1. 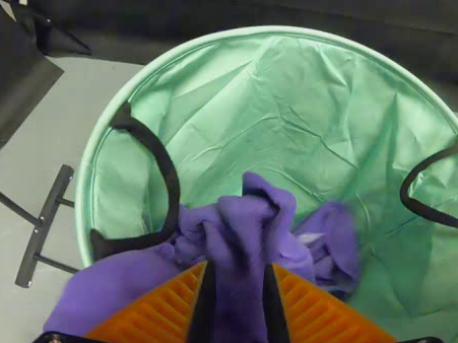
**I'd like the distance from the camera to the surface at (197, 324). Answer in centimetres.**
roughly 10.5 centimeters

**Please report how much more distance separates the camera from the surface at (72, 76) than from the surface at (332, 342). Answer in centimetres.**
roughly 72.5 centimeters

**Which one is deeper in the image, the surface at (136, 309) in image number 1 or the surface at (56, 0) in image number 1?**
the surface at (56, 0) in image number 1

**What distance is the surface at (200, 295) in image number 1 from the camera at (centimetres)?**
roughly 12.5 centimeters

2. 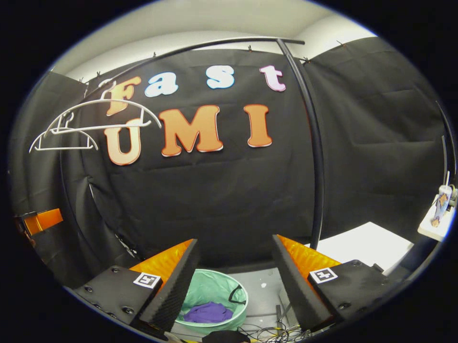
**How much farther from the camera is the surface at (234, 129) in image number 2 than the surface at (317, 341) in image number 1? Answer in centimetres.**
82.3 centimeters

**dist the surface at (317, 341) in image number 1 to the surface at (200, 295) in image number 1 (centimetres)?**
roughly 5.2 centimeters

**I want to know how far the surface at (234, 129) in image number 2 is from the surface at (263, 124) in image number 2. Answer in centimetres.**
roughly 20.2 centimeters

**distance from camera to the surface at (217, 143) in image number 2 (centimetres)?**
roughly 90.2 centimeters

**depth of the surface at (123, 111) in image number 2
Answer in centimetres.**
roughly 78.0 centimeters

